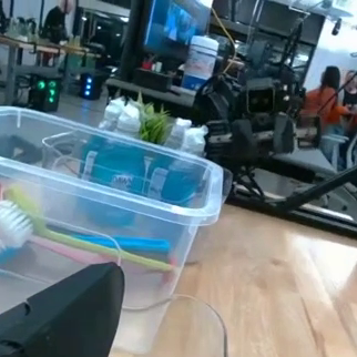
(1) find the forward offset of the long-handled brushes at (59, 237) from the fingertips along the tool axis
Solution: 0.153 m
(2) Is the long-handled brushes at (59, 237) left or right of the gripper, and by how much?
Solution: 0.122 m left
